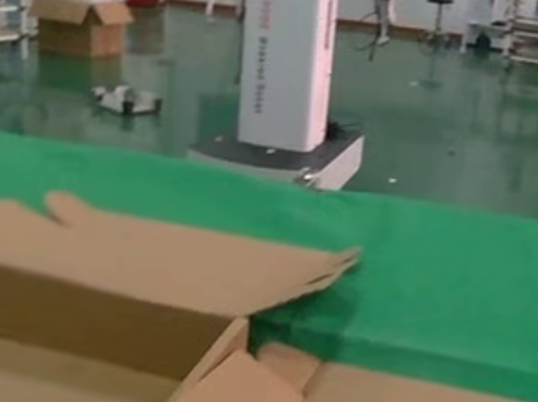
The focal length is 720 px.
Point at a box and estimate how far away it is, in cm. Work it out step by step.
Position in the image: (74, 28)
Edges: (37, 23), (123, 32)
Apparent size = sqrt((123 - 37)^2 + (32 - 23)^2) = 86 px
Real size: about 62.9 cm
Depth = focal length * real size / apparent size = 720 * 62.9 / 86 = 526.6 cm
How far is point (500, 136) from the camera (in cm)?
419.0
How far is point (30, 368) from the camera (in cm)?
45.2
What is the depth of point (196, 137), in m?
3.69
